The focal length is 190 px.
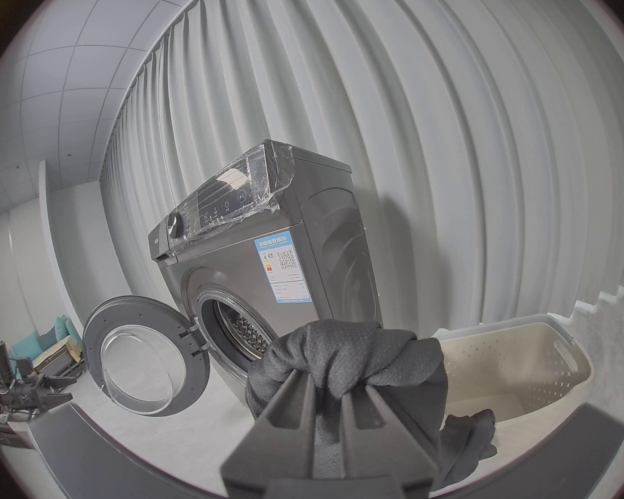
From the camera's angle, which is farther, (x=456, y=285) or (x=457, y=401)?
(x=456, y=285)

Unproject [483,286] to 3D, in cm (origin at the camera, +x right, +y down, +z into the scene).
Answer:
(71.4, 14.9, 59.0)

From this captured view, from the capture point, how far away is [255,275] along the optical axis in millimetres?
311

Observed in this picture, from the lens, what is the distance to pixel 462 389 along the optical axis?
38.5 cm

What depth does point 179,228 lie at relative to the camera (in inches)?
14.36

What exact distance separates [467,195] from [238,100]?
112.2cm

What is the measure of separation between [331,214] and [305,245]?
0.129 meters

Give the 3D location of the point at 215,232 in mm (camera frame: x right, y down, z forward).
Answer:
(-174, -31, 318)

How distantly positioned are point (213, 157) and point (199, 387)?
3.811 ft

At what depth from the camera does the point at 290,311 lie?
30.0 cm

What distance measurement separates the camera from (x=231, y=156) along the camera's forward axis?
932mm

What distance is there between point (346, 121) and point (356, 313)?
71.8cm

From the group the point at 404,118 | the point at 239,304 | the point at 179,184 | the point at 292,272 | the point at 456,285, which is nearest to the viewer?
the point at 292,272

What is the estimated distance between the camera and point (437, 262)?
0.703 meters

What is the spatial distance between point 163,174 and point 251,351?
4.819ft

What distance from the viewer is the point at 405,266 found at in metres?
0.727

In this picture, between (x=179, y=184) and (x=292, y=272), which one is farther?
(x=179, y=184)

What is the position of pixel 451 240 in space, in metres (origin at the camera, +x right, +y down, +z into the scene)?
(0.561, -0.042, 0.639)

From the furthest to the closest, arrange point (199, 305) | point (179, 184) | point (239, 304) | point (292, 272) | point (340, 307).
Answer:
point (179, 184)
point (199, 305)
point (239, 304)
point (340, 307)
point (292, 272)

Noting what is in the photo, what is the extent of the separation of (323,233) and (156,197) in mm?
1775

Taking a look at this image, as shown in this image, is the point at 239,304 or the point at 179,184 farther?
the point at 179,184

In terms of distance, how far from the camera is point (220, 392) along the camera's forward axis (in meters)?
0.809

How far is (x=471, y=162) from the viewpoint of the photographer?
495 mm
